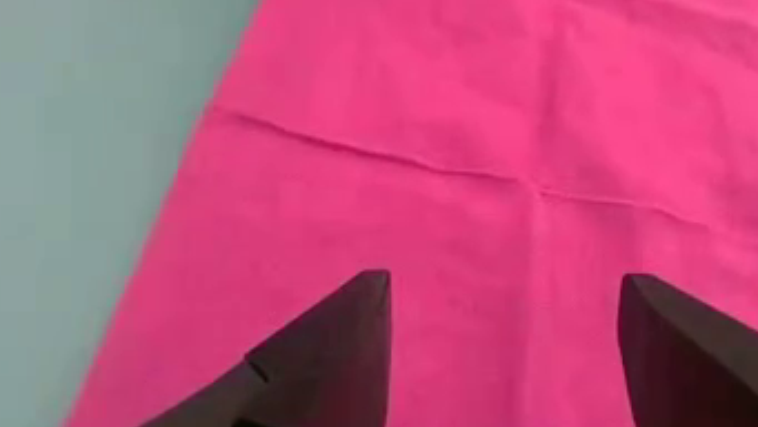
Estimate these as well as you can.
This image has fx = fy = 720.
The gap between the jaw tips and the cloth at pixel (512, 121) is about 16 centimeters.
